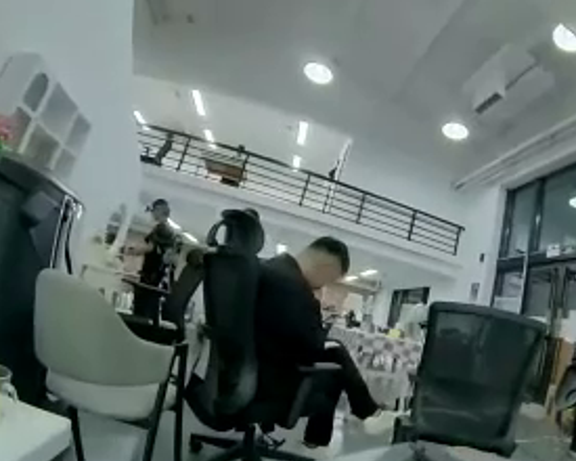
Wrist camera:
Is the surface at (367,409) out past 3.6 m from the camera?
no
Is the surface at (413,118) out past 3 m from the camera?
yes
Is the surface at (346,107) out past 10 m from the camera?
no
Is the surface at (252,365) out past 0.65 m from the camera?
yes
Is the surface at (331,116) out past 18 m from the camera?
no
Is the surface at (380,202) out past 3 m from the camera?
yes
